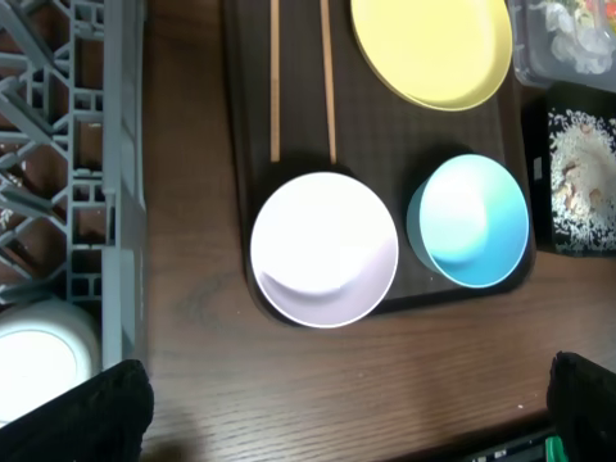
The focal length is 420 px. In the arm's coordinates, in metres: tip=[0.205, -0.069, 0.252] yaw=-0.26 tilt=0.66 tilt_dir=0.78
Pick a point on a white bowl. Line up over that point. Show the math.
White bowl: pixel (324, 250)
Spot straight below the gripper: (221, 302)
Gap right in the image ≈ 0.084 m
Gap up in the image ≈ 0.044 m
Image right, in the arm's axes = (cos(yaw), sin(yaw)) = (cos(-0.26), sin(-0.26)) = (0.966, -0.257)
Image up, in the arm's axes = (-sin(yaw), cos(yaw)) = (0.257, 0.966)
Move = gap right · image right + gap up · image up = 0.084 · (0.966, -0.257) + 0.044 · (0.257, 0.966) = (0.092, 0.021) m
New position = tip + move = (0.205, -0.069) + (0.092, 0.021) = (0.297, -0.048) m
Distance to move = √(0.092² + 0.021²) = 0.094 m
Lined up before moving (within 0.02 m)? 0.094 ≥ 0.02, so no
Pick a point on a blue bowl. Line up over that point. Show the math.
Blue bowl: pixel (466, 220)
Spot straight below the gripper: (221, 302)
Gap right in the image ≈ 0.229 m
Gap up in the image ≈ 0.079 m
Image right, in the arm's axes = (cos(yaw), sin(yaw)) = (cos(-0.26), sin(-0.26)) = (0.966, -0.257)
Image up, in the arm's axes = (-sin(yaw), cos(yaw)) = (0.257, 0.966)
Move = gap right · image right + gap up · image up = 0.229 · (0.966, -0.257) + 0.079 · (0.257, 0.966) = (0.242, 0.017) m
New position = tip + move = (0.205, -0.069) + (0.242, 0.017) = (0.447, -0.052) m
Distance to move = √(0.242² + 0.017²) = 0.243 m
Lined up before moving (within 0.02 m)? 0.243 ≥ 0.02, so no
